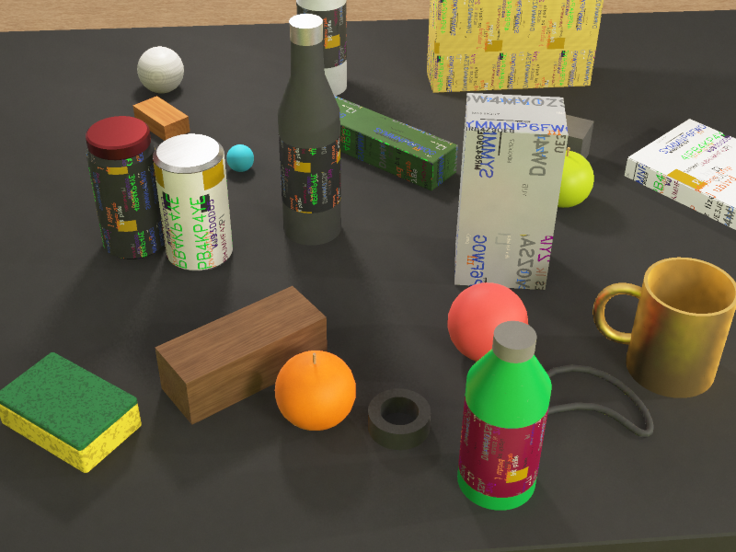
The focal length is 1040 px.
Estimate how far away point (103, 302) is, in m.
0.988
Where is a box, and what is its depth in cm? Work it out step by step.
Pixel: (509, 189)
Edges: (460, 187), (558, 195)
Size in pixels = √((558 − 460)² + (195 − 187)²) = 98 px
Real size ≈ 8.8 cm
Distance = focal length × real size / size in pixels = 1040 × 8.8 / 98 = 93.4 cm
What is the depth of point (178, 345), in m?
0.872
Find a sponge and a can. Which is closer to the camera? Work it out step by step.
Sponge: pixel (69, 411), depth ≈ 83.2 cm
Can: pixel (193, 201), depth ≈ 96.9 cm
Compare the depths: 83.2 < 96.9
Answer: sponge
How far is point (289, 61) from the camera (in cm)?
137.3
